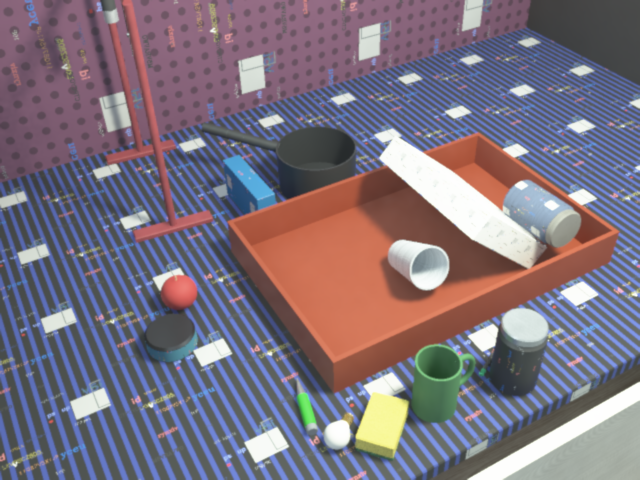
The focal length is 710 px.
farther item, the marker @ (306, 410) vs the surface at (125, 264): surface at (125, 264)
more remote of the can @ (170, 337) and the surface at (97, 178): surface at (97, 178)
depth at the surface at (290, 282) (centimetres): 132
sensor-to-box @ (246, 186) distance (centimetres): 141
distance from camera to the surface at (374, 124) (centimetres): 175
